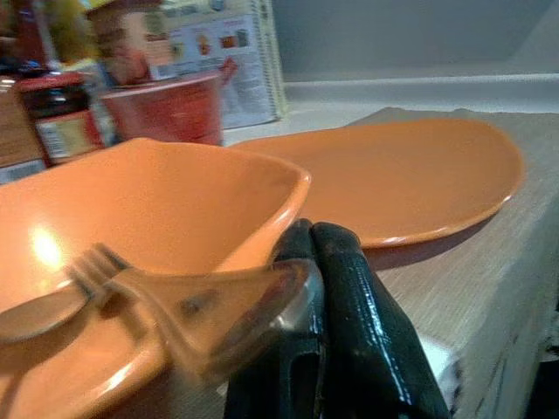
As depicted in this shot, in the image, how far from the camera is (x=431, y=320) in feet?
0.461

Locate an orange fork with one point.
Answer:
(157, 301)

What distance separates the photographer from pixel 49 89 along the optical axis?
0.353 metres

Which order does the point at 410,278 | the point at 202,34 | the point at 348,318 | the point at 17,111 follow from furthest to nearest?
the point at 202,34
the point at 17,111
the point at 410,278
the point at 348,318

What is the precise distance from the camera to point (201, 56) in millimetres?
465

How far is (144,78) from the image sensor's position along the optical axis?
0.367 metres

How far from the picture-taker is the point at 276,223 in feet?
0.401

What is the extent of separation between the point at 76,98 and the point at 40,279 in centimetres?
26.4

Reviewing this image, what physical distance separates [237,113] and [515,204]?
15.10 inches

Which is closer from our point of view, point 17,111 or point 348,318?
point 348,318

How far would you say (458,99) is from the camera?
1.366 feet

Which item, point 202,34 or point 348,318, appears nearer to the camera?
point 348,318

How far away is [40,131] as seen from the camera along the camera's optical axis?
371 millimetres

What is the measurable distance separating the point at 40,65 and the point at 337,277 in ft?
1.480

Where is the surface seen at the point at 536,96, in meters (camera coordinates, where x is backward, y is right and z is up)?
(-0.365, 0.261, 0.116)

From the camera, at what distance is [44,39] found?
38.5 centimetres

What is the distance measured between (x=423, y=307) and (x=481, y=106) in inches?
13.34

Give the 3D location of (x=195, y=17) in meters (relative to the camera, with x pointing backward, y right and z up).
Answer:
(-0.438, -0.110, 0.239)
